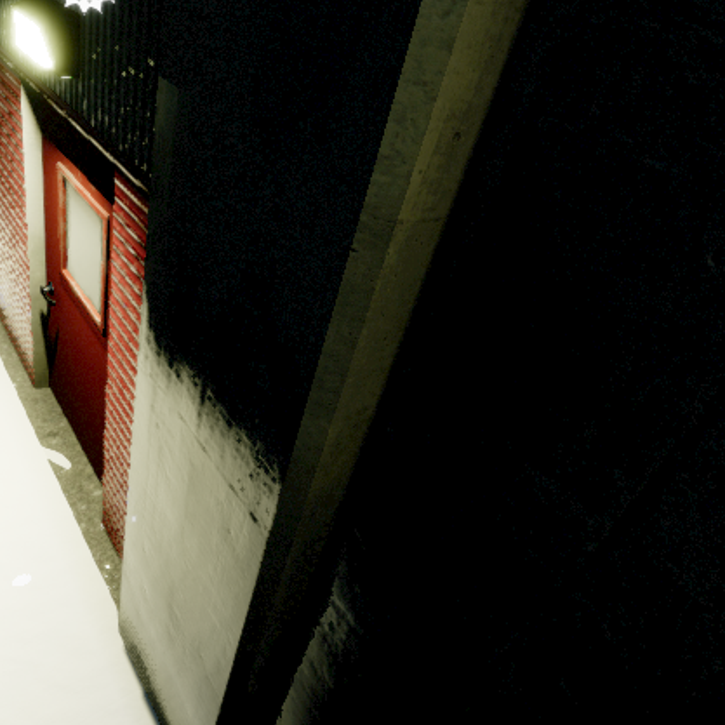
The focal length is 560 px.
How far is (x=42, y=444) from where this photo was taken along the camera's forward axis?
13.4ft

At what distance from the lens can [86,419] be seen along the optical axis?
390 cm

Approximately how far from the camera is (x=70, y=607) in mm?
3104

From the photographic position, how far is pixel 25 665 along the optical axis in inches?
111

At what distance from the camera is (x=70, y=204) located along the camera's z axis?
10.7ft

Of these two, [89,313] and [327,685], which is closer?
[327,685]

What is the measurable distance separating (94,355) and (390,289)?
9.52ft

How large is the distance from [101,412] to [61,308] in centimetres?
86

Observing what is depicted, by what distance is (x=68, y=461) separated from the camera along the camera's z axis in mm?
4023

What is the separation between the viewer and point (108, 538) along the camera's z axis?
3656 mm

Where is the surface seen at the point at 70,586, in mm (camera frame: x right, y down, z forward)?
(-1711, 1300, 3191)

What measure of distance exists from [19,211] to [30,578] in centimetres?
247

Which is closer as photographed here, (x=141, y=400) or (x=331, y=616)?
(x=331, y=616)

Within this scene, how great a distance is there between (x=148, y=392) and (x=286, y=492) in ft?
2.77

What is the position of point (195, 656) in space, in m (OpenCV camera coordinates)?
(-0.67, 1.16, 2.25)

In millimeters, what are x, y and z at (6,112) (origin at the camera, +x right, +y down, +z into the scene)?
(-2432, -1705, 3466)

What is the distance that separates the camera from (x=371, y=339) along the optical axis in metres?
1.25

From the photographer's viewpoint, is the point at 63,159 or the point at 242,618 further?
the point at 63,159

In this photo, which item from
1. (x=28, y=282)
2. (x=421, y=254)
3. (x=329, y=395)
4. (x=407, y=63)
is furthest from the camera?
(x=28, y=282)

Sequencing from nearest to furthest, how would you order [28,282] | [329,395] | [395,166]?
[395,166], [329,395], [28,282]

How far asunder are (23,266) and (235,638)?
337 centimetres

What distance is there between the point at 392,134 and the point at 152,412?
1504mm

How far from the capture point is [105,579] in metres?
3.44
